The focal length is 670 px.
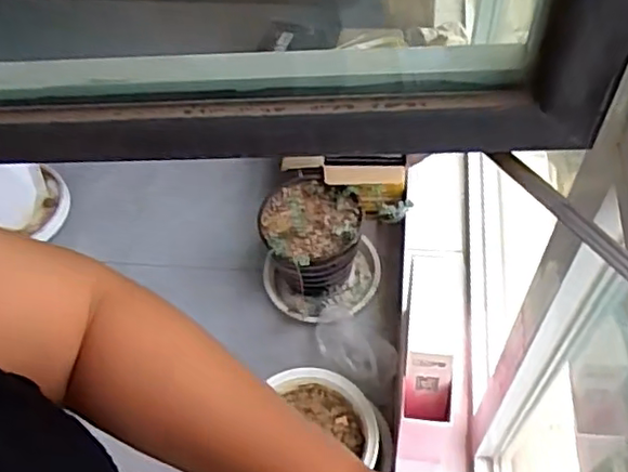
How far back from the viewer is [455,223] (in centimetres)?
153.8

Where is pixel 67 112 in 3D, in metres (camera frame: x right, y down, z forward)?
(-0.163, -0.082, 0.442)

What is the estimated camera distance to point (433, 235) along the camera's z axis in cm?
156.9

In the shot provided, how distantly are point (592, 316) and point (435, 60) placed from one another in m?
0.41

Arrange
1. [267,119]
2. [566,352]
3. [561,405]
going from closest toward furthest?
[267,119], [566,352], [561,405]

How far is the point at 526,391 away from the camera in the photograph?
35.29 inches

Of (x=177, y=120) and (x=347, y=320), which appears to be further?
(x=347, y=320)

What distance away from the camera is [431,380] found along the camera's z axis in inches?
42.83

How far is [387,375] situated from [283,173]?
0.55 meters

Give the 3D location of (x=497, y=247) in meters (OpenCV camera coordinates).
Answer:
(0.413, 0.026, 1.504)

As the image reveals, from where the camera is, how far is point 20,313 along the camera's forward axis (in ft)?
1.16

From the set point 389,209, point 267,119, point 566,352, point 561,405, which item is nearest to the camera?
point 267,119

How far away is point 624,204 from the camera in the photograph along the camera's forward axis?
53.2cm

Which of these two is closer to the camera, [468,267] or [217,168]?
[468,267]

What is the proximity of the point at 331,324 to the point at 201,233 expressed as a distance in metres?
0.50

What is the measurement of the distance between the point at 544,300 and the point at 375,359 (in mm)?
739

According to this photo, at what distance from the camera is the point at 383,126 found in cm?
42.9

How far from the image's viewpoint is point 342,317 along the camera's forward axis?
61.01 inches

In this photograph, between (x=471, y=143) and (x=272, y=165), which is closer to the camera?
(x=471, y=143)

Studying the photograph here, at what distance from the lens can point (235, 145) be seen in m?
0.45

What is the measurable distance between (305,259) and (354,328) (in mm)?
232

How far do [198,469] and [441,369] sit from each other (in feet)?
2.44

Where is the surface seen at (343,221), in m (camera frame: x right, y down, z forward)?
(0.065, -0.032, 1.457)
